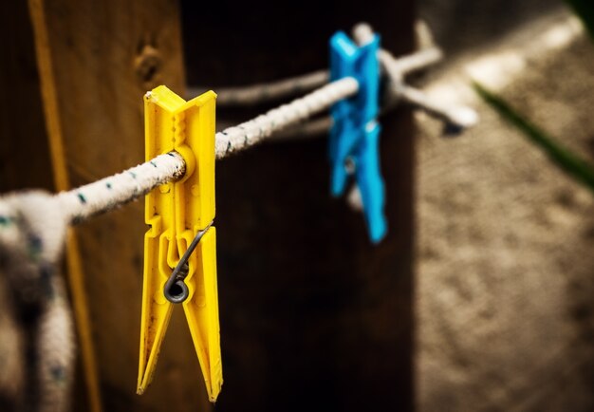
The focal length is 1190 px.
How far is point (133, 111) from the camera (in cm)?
40.0
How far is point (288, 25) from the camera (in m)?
0.42
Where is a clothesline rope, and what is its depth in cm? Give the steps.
Pixel: (258, 130)
Opposite edges: (62, 204), (437, 59)
Apparent span = √((437 - 62)² + (204 - 59)²) = 402 px
Actual span ≈ 10.8 cm
Distance from the camera = focal length × actual span / apparent span = 1190 × 10.8 / 402 = 32.0 cm
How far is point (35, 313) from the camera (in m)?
0.23
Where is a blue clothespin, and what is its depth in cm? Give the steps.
Pixel: (359, 128)
Opposite edges: (342, 31), (374, 242)
Apparent span = √((374 - 342)² + (242 - 31)²) = 213 px
Actual span ≈ 7.2 cm
Distance from the camera = focal length × actual span / apparent span = 1190 × 7.2 / 213 = 40.2 cm
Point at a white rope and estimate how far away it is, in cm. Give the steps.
Pixel: (284, 117)
Opposite edges: (215, 149), (358, 83)
Apparent span = √((358 - 215)² + (149 - 83)²) = 157 px
Actual span ≈ 4.5 cm
Distance from the camera = focal length × actual span / apparent span = 1190 × 4.5 / 157 = 34.1 cm
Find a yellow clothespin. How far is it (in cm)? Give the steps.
Pixel: (182, 234)
Opposite edges: (179, 97), (211, 399)
Apparent span = √((211 - 179)² + (399 - 97)²) = 304 px
Actual span ≈ 7.5 cm
Distance from the camera = focal length × actual span / apparent span = 1190 × 7.5 / 304 = 29.4 cm
